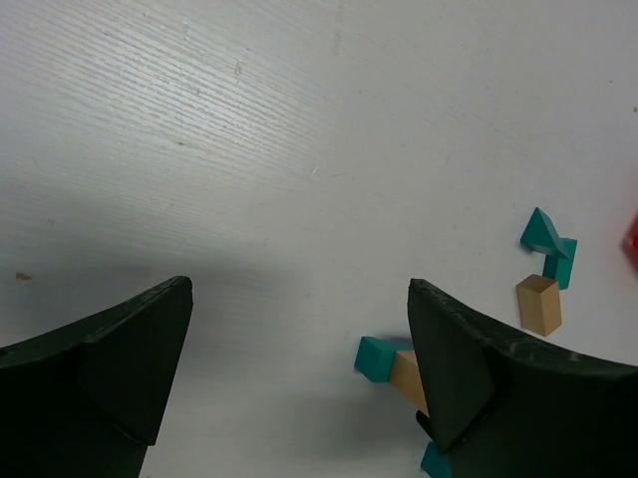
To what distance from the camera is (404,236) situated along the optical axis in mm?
290

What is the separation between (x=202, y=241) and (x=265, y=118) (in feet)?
0.262

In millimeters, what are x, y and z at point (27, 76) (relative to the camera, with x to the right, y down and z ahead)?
(-128, -75, 174)

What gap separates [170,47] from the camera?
19.7 cm

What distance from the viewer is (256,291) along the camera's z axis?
0.246 m

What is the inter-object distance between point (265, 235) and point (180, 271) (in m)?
0.054

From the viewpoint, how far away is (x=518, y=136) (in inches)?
12.70

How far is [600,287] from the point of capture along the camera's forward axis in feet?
1.416

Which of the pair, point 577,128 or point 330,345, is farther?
point 577,128

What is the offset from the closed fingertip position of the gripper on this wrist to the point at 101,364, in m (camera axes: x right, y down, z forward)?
(-0.042, 0.011, -0.062)

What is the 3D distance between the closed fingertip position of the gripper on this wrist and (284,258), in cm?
10.2

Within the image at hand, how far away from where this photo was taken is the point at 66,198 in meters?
0.190

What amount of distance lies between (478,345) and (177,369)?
0.198 metres

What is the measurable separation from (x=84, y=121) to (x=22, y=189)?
0.043m

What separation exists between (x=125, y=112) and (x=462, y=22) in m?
0.233

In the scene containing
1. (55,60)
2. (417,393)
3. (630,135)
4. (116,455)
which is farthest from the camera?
(630,135)

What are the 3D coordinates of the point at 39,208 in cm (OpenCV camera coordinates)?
(-13.1, -1.6, 18.6)

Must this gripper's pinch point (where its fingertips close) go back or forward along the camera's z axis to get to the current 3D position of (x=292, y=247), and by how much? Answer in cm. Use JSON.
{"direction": "forward", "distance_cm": 10.1}

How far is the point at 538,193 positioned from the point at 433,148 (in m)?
0.135

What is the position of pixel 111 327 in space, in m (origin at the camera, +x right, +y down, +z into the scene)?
(-0.048, 0.020, 0.094)

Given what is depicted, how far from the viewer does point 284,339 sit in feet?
0.862

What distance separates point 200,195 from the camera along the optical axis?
219 mm

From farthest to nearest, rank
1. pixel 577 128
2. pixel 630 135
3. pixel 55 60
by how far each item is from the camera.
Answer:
pixel 630 135 > pixel 577 128 > pixel 55 60

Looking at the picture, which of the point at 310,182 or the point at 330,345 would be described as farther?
the point at 330,345

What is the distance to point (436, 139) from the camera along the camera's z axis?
0.935 feet

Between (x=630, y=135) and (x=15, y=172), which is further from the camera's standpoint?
(x=630, y=135)

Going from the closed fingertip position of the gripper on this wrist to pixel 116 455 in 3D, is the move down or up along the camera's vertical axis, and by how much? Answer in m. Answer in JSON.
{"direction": "down", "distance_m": 0.036}
